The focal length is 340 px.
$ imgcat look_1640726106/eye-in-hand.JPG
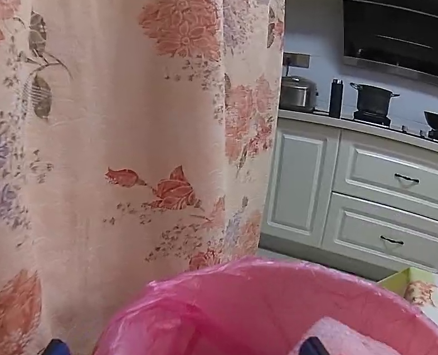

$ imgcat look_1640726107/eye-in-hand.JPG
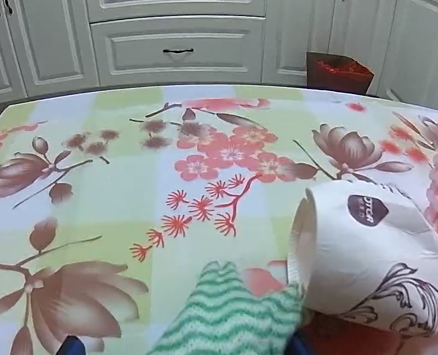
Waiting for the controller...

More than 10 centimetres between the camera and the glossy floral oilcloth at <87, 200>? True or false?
True.
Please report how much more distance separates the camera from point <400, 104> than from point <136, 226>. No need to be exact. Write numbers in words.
Fourteen centimetres.
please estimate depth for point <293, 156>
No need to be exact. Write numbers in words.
Twenty-one centimetres.
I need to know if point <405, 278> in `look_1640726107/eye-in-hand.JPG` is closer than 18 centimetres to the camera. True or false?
True.
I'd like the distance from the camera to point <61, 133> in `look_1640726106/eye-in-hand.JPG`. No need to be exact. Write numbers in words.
Twenty-three centimetres.
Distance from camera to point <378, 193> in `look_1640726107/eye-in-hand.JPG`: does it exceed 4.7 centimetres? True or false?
True.
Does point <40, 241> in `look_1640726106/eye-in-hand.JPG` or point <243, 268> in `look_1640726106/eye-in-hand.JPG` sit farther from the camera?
Point <243, 268> in `look_1640726106/eye-in-hand.JPG`.
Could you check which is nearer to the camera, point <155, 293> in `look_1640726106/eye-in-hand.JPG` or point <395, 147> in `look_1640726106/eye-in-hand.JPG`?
Point <155, 293> in `look_1640726106/eye-in-hand.JPG`.
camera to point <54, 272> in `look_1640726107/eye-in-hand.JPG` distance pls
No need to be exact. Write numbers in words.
Fourteen centimetres.
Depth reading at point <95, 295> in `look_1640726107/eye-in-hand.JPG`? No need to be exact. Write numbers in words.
Thirteen centimetres.
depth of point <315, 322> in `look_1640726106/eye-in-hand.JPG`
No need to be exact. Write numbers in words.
Twenty-six centimetres.
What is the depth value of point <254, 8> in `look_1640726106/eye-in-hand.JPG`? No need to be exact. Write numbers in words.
Forty-six centimetres.
